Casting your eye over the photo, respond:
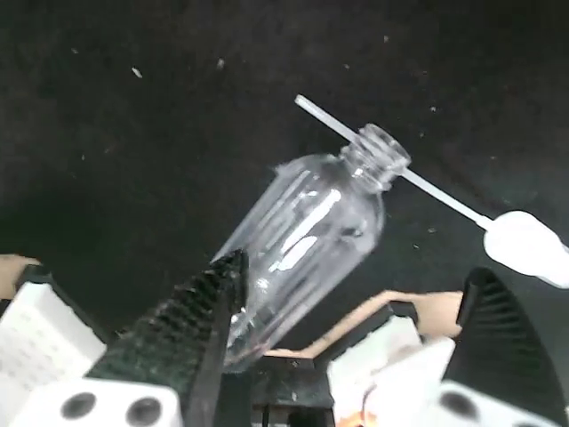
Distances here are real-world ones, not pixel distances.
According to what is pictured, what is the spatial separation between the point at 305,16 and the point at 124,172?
0.287 feet

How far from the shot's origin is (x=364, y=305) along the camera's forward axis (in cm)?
20.5

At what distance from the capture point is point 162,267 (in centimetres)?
18.5

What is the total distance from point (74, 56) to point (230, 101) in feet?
0.171

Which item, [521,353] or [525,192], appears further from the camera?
[525,192]

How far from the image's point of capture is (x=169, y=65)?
0.135 meters

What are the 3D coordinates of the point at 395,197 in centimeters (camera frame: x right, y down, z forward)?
(4.9, -0.5, 17.0)

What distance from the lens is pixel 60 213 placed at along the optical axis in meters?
0.167

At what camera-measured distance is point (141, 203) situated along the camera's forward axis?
0.165 m

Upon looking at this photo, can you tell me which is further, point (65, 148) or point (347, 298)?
point (347, 298)

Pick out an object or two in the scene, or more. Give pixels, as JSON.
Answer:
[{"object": "clear bottle", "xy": [302, 240]}]

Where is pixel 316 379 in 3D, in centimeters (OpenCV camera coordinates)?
(2.1, 9.9, 23.6)

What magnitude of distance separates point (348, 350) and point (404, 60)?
0.490 feet

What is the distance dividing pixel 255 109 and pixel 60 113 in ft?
0.225

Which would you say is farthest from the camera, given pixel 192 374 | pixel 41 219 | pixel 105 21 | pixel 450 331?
pixel 450 331

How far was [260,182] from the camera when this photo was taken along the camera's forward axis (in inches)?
6.37

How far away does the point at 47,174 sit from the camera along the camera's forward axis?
0.513 feet

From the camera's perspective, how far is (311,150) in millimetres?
155
